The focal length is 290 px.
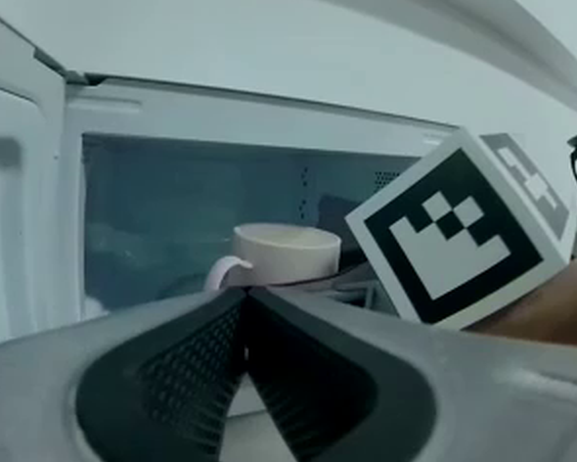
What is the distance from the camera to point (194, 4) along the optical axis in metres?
0.414

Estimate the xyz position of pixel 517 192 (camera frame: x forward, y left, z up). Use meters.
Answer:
(0.095, -0.083, 0.009)

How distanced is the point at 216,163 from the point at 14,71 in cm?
37.5

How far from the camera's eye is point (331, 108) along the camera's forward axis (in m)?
0.198

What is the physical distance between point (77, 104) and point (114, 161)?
0.890ft

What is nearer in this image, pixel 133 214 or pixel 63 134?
pixel 63 134

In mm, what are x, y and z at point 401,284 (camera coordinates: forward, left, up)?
(124, -47, -23)

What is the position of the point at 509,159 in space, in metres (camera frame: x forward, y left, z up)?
(0.110, -0.095, 0.025)

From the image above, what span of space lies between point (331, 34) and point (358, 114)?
482 millimetres

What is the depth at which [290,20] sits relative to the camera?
0.502 m

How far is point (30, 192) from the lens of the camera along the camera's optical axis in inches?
3.83

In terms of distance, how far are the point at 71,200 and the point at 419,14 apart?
0.916m

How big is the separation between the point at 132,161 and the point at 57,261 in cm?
27.0

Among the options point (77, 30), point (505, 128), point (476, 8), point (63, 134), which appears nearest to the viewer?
point (63, 134)

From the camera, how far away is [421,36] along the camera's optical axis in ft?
2.196

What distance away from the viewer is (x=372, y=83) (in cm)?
62.9

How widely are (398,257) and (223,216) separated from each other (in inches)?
14.66

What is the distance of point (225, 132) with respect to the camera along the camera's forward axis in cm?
17.0

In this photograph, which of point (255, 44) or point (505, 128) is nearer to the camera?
point (255, 44)

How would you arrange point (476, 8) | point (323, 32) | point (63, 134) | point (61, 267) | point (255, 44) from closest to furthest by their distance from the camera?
point (63, 134) < point (61, 267) < point (255, 44) < point (323, 32) < point (476, 8)

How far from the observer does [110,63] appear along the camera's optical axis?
15.16 inches

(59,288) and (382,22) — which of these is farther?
(382,22)

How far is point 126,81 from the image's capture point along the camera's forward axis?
0.134m
